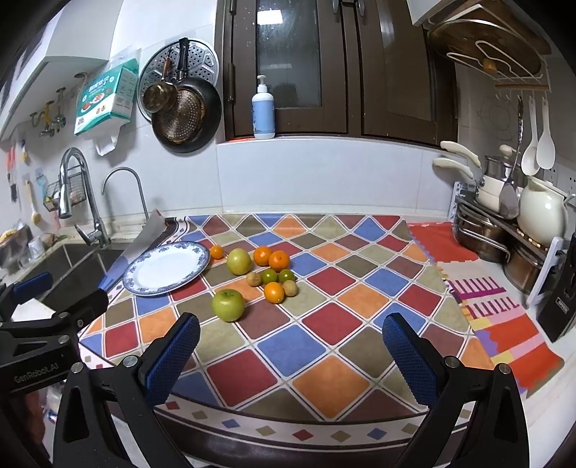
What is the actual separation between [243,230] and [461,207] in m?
0.65

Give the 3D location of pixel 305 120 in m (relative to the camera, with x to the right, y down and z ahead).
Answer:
(0.041, -0.372, 0.572)

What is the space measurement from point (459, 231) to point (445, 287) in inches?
10.79

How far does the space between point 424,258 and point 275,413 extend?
0.45 metres

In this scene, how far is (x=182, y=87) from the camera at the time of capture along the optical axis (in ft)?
1.40

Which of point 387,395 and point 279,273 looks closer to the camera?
point 387,395

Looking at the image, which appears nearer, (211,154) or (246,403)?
(246,403)

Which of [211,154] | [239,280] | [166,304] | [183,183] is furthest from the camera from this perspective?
[183,183]

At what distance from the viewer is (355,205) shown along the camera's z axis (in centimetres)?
61.6

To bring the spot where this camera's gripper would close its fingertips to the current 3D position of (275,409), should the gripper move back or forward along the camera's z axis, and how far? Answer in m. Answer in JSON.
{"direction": "forward", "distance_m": 0.069}

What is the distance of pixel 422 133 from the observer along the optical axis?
550 mm

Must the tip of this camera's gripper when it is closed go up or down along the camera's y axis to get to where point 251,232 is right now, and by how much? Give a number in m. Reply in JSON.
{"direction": "up", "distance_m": 0.080}

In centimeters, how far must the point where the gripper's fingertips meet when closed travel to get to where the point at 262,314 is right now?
22.4

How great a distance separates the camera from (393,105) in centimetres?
52.3

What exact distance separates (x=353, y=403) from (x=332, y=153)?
55.7 centimetres

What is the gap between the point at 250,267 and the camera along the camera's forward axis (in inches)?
17.16

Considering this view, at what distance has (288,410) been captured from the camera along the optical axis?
0.20m

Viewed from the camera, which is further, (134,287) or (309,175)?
(309,175)

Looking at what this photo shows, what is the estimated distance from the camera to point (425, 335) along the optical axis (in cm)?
27.4

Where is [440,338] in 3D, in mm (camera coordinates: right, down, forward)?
(227, 138, 262)

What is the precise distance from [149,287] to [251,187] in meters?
0.38

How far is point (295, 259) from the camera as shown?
1.579 feet

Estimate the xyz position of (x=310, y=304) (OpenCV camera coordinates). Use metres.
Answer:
(0.031, 0.093, 0.358)

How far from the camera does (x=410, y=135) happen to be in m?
0.56

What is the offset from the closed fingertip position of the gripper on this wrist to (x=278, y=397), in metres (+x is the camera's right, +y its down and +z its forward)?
(-0.015, 0.134, 0.082)

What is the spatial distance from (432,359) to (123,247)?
0.83m

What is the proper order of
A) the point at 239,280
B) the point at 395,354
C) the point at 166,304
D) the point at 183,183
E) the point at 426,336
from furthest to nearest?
the point at 183,183
the point at 239,280
the point at 166,304
the point at 426,336
the point at 395,354
